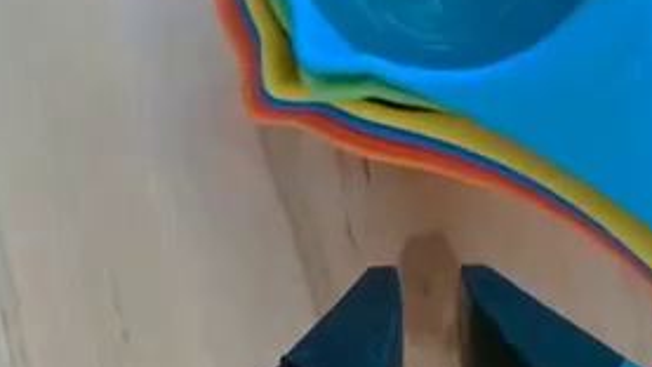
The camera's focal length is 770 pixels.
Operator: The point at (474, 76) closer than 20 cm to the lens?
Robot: Yep
